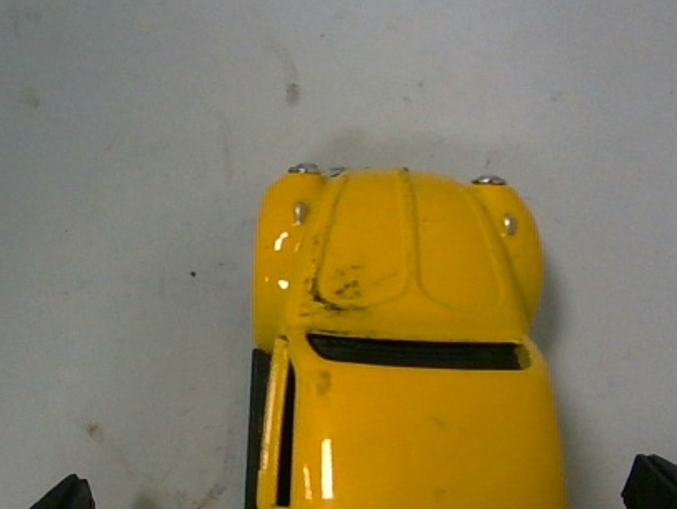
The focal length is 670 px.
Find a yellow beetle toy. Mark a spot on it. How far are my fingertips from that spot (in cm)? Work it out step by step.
Where the fingertips would meet: at (331, 481), depth ≈ 10.0 cm
Yellow beetle toy: at (414, 458), depth ≈ 8.2 cm
Ahead = object depth - fingertip depth = 8.2 - 10.0 = -1.8 cm
Right of the fingertips ≈ 0.9 cm
Down from the fingertips ≈ -0.7 cm
Total distance = √(ahead² + right² + down²) = √((-1.8)² + 0.9² + (-0.7)²) = 2.1 cm
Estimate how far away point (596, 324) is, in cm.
13.2
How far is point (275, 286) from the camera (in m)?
0.10
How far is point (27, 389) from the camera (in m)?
0.12
